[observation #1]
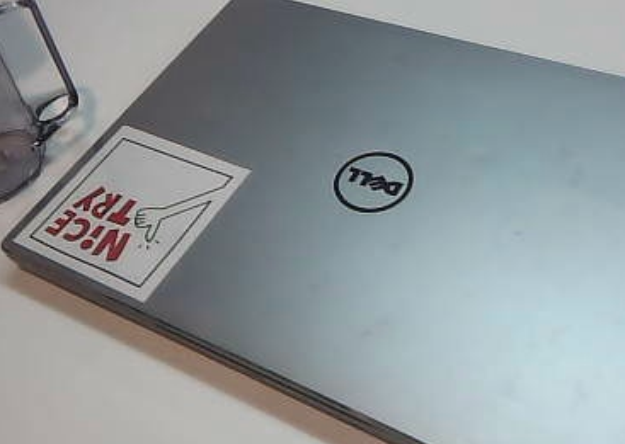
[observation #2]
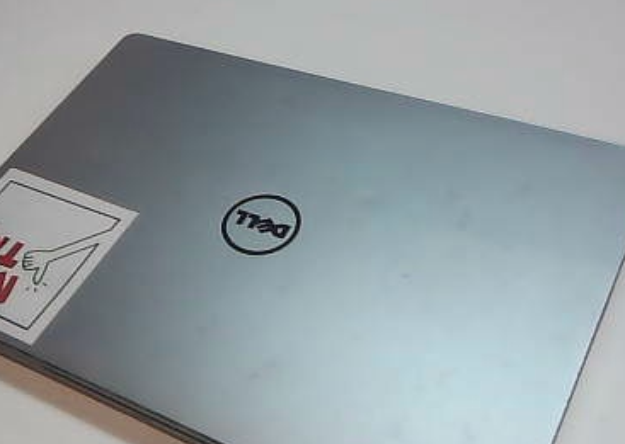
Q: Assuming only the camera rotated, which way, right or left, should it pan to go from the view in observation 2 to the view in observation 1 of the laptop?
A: Left
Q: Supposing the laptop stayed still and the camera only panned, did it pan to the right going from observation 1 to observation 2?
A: Yes
